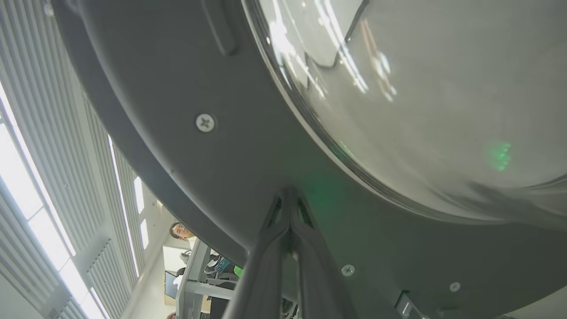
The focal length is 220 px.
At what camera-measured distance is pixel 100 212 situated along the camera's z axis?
1.928m

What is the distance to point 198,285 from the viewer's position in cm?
93.2

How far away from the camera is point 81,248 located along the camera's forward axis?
71.96 inches
